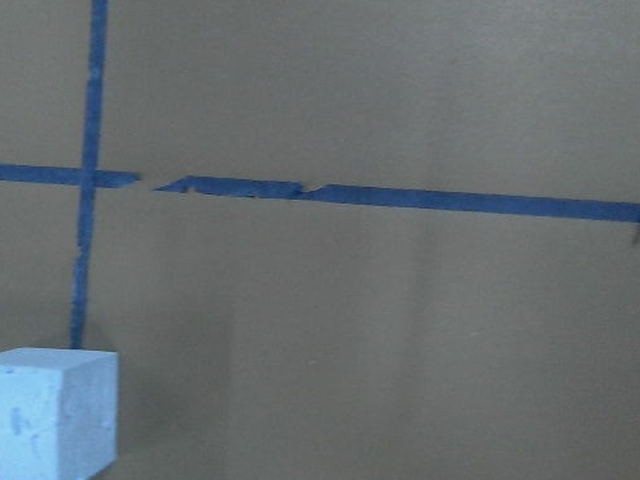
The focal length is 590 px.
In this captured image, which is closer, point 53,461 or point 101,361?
point 53,461

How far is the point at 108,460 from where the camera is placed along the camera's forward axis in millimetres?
319

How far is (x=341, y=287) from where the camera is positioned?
1.067 ft

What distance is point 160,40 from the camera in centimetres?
34.1

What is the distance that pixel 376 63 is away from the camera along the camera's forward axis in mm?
331

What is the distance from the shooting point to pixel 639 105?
0.32 metres

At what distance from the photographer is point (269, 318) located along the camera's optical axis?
32.8 centimetres

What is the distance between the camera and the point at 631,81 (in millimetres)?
319

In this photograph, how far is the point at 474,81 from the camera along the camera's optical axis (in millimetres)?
326

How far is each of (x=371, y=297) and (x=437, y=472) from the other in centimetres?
10.0

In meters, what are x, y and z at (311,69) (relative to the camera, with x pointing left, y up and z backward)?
(0.005, 0.095, -0.333)

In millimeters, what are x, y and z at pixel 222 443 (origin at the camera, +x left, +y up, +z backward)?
(55, -114, -326)

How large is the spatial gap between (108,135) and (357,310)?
0.577 ft

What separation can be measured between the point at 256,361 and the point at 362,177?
0.12m

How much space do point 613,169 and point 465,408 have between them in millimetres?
148

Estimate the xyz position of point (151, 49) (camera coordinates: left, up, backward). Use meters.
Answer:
(0.097, 0.110, -0.341)

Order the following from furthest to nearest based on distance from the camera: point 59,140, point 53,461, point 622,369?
1. point 59,140
2. point 622,369
3. point 53,461

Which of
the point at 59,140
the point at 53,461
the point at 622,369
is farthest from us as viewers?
the point at 59,140

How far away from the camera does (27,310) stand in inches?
13.39

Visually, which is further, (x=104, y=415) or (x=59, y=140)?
(x=59, y=140)

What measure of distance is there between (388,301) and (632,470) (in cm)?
15.1

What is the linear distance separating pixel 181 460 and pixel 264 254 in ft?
0.41
